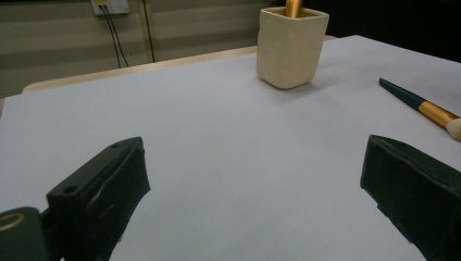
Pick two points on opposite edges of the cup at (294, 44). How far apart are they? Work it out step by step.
Physical size ≈ 9.5 cm
Edge pixels: (258, 41), (321, 47)
Size in the image = sqrt((321 - 258)^2 + (47 - 41)^2) = 63 px
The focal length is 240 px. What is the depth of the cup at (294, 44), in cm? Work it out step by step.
Distance = focal length * physical size / size in the image = 240 * 9.5 / 63 = 36.2 cm
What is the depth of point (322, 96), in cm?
36.5
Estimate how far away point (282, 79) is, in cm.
36.3
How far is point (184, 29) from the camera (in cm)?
149.6
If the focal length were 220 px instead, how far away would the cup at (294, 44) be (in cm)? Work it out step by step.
Distance = focal length * physical size / size in the image = 220 * 9.5 / 63 = 33.2 cm
